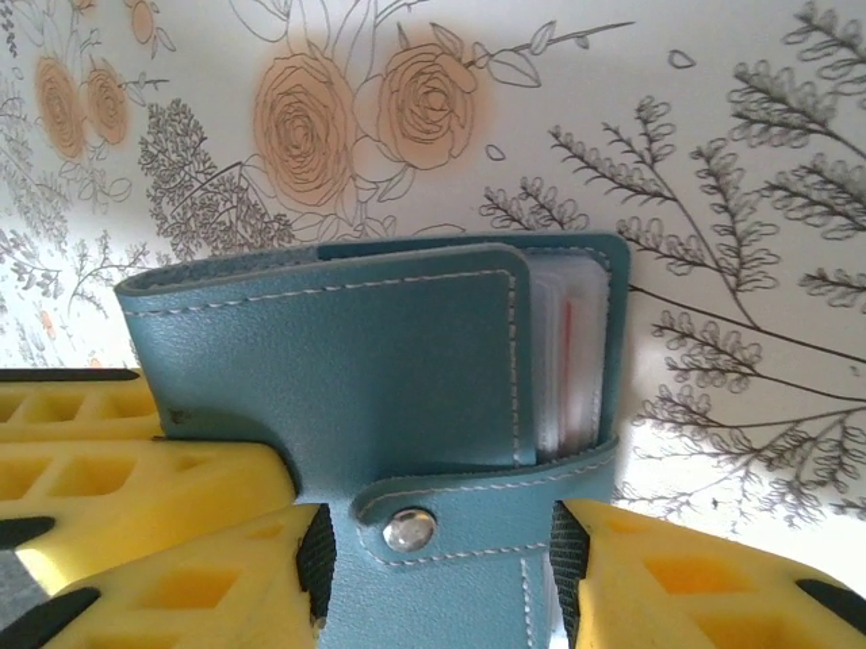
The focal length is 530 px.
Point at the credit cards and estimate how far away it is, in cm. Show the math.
Position in the image: (568, 354)
Edge pixels: (568, 255), (573, 454)
Size in the image = √((573 - 568)² + (454 - 255)²) = 199 px
Real size ≈ 3.8 cm
Distance = focal length · real size / size in the image = 530 · 3.8 / 199 = 10.1 cm
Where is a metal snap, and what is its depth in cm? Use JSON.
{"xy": [409, 530], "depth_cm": 9.5}
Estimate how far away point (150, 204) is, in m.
0.20
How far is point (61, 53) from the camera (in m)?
0.20
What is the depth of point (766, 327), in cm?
9.0
